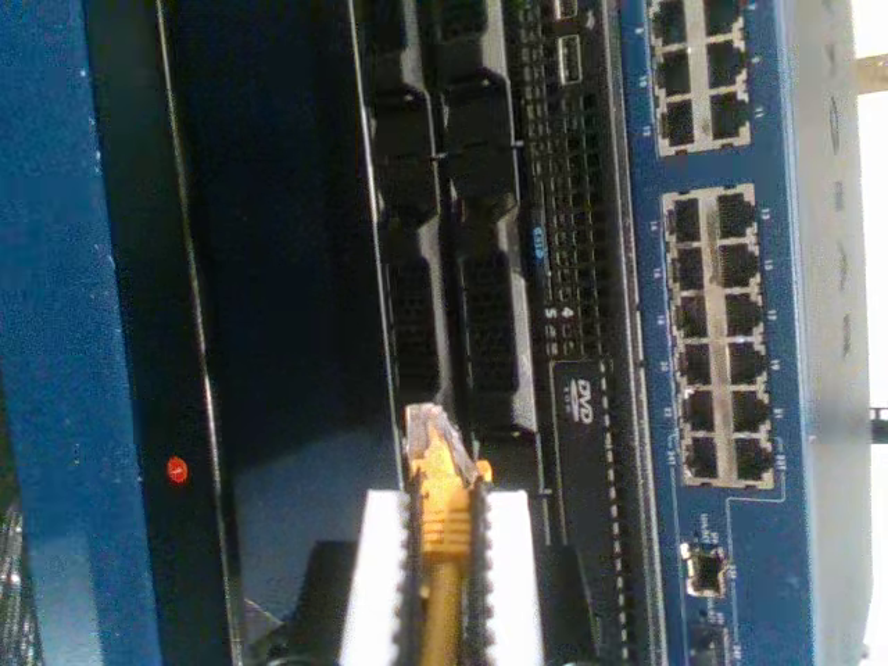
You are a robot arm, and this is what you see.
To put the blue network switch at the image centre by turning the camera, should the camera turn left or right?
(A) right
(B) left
A
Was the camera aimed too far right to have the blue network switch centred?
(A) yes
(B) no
B
